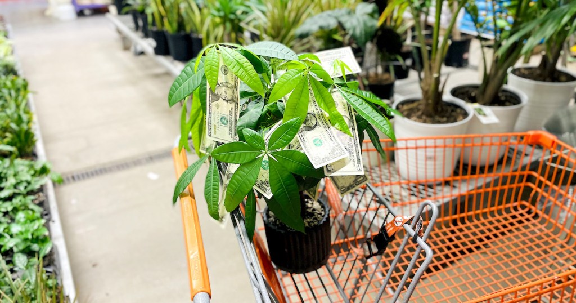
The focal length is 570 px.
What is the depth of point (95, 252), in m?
2.063
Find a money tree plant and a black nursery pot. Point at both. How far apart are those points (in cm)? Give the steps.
Money tree plant: pixel (268, 124), depth ≈ 110.8 cm
Black nursery pot: pixel (298, 245), depth ≈ 120.8 cm
Offset across the image ≈ 25.7 cm
Depth offset = 120.8 - 110.8 = 10.0 cm
Straight-line distance = sqrt(offset across the image^2 + depth offset^2) = sqrt(25.7^2 + 10.0^2) = 27.6 cm
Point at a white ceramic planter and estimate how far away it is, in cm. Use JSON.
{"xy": [423, 149], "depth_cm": 178.7}
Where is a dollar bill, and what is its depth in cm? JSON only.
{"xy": [223, 107], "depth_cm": 108.4}
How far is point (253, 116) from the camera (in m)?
1.073
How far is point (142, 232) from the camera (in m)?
2.163
